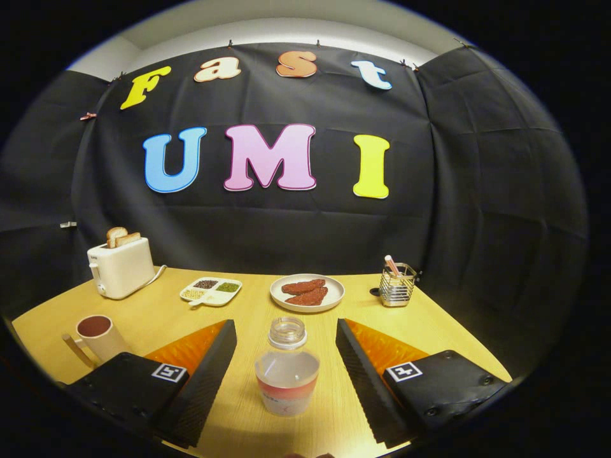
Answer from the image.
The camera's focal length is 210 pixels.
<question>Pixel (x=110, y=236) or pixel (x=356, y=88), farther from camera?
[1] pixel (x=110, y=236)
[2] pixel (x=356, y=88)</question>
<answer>2</answer>
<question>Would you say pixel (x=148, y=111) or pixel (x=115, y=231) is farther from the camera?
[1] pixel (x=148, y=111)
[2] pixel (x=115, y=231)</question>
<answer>1</answer>
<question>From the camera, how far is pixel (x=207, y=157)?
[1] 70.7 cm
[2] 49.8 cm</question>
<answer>1</answer>
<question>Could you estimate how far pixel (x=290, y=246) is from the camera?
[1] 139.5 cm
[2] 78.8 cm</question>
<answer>2</answer>
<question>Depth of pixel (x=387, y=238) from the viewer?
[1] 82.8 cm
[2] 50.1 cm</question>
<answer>1</answer>
